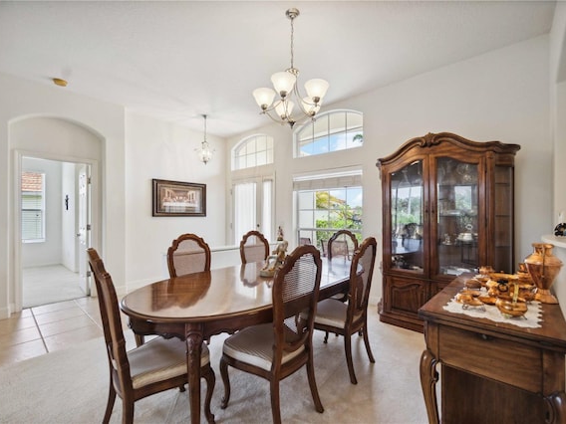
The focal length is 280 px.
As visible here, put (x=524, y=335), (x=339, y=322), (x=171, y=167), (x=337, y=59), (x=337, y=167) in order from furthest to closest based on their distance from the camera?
(x=171, y=167) > (x=337, y=167) > (x=337, y=59) > (x=339, y=322) > (x=524, y=335)

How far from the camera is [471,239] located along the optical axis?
2.67 metres

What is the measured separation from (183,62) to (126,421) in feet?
10.3

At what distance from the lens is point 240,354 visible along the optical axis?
5.42 ft

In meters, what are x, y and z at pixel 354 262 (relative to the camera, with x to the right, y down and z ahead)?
(0.52, 0.36, 2.02)

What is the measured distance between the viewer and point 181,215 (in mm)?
5286

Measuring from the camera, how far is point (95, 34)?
257cm

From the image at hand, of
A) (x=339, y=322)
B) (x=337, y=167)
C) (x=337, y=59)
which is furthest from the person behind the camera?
(x=337, y=167)

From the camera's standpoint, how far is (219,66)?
3117 millimetres

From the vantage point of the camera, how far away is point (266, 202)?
522cm

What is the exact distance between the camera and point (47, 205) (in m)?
6.86

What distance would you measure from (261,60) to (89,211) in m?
3.40

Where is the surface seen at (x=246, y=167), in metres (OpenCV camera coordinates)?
(-0.73, -0.90, 5.69)

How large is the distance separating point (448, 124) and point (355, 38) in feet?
4.71

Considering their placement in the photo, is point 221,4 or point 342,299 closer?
point 221,4

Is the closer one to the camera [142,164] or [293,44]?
[293,44]

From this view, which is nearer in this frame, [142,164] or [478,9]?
[478,9]

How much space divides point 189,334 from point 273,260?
42.1 inches

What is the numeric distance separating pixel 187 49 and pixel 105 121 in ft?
7.23

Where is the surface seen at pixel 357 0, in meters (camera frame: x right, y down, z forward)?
(0.57, -1.61, 2.12)

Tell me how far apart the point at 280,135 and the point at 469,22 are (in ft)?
9.89

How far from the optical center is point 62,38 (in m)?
2.62

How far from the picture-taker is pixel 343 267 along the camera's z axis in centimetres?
272
